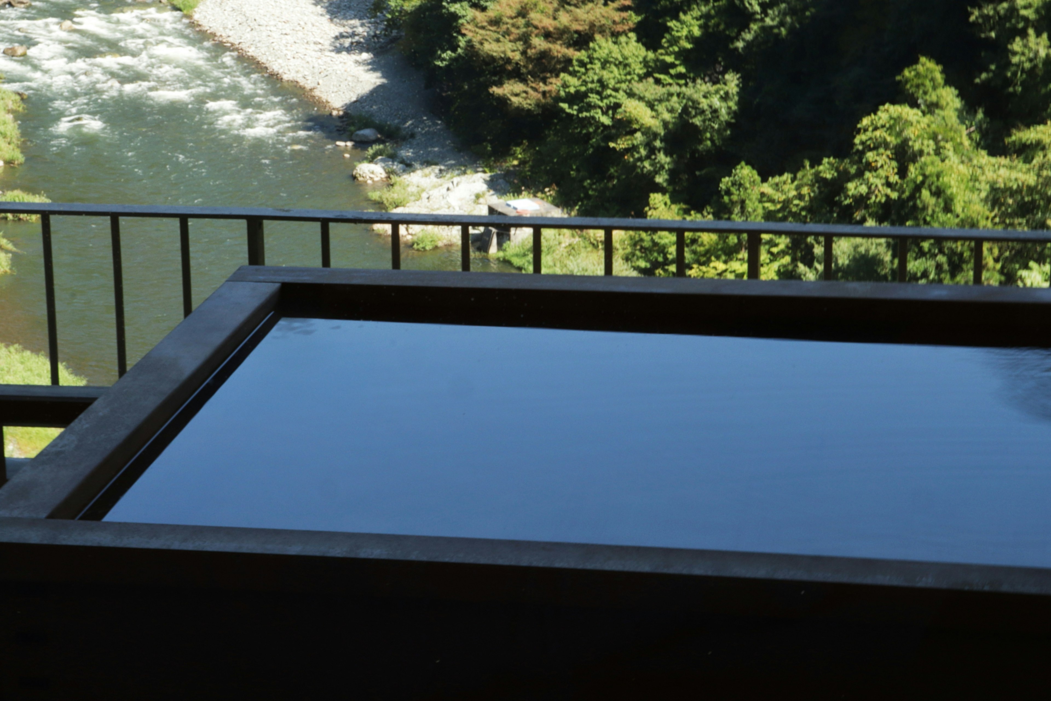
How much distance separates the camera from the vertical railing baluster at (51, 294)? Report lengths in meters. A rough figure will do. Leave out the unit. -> 3.1
